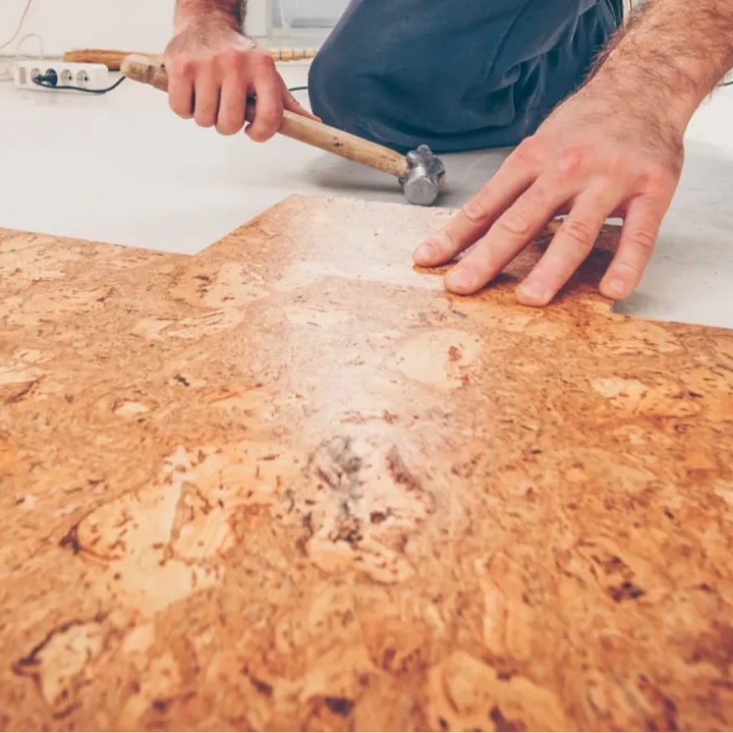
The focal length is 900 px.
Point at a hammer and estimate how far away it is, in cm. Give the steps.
Pixel: (334, 142)
Opposite edges: (122, 60), (443, 183)
Size in the image = sqrt((443 - 122)**2 + (183 - 60)**2) = 344 px
True size ~ 23.4 cm
Distance from the camera = focal length * true size / size in the image = 900 * 23.4 / 344 = 61.2 cm
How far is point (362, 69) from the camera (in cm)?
72.0
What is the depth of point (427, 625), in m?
0.265
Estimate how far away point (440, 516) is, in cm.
29.6
